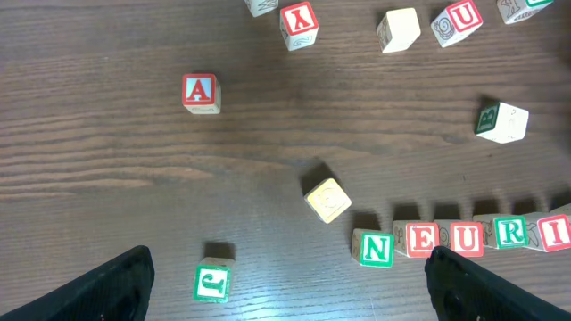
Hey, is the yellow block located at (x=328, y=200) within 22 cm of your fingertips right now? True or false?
true
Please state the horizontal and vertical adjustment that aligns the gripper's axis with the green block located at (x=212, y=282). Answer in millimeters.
left by 64 mm, then down by 131 mm
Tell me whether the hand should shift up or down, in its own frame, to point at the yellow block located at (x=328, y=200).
down
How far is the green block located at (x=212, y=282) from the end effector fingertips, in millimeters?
approximately 180 mm
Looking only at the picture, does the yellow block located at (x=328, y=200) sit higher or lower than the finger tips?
higher
